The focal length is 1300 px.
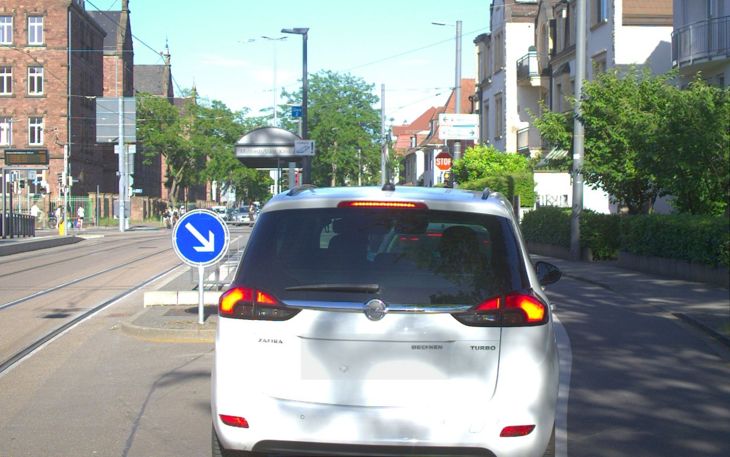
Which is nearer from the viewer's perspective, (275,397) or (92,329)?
(275,397)

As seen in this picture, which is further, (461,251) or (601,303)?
(601,303)

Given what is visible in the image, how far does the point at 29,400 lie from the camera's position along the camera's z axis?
10213 mm

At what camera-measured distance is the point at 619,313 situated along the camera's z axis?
19.4 m

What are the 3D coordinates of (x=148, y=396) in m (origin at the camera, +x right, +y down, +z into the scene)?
(-1.70, 1.36, 10.34)

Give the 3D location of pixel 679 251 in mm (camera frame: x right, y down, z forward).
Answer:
(6559, 577, 26972)

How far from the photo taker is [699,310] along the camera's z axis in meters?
19.7

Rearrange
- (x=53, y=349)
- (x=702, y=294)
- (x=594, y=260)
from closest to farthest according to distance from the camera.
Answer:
(x=53, y=349)
(x=702, y=294)
(x=594, y=260)

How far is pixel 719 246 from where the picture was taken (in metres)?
24.5

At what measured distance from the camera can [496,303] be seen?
627 centimetres

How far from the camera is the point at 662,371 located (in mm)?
12618

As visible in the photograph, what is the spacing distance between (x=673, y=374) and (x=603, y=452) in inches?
176

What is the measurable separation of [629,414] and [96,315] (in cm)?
964

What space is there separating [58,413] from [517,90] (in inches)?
2335

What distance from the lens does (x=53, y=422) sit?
365 inches

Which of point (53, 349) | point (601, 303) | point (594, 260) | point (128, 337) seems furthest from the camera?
point (594, 260)

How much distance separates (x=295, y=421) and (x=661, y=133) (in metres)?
25.3

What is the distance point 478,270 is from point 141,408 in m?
4.45

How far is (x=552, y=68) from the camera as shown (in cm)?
6621

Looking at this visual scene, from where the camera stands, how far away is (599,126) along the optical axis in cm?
3550

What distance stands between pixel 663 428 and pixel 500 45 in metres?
65.7

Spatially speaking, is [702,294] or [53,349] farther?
[702,294]

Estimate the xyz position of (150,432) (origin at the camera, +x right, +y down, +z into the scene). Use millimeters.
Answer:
(-1417, 1381, 8706)
